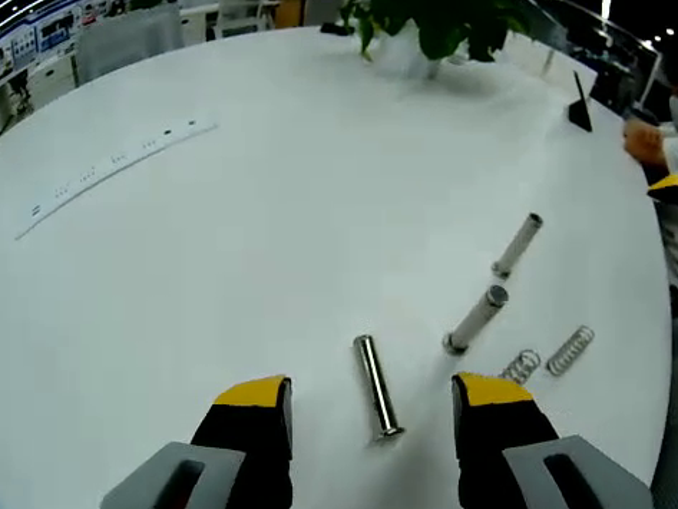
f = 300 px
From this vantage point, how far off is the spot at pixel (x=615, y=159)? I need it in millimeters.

451 mm

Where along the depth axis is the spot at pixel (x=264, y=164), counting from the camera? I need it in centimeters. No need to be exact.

28 cm

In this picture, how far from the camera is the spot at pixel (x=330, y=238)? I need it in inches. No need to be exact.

9 in

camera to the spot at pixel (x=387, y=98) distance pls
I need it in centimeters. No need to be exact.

43 cm

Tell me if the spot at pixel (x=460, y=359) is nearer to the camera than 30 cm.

Yes

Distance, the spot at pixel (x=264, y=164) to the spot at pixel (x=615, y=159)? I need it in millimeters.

729 mm

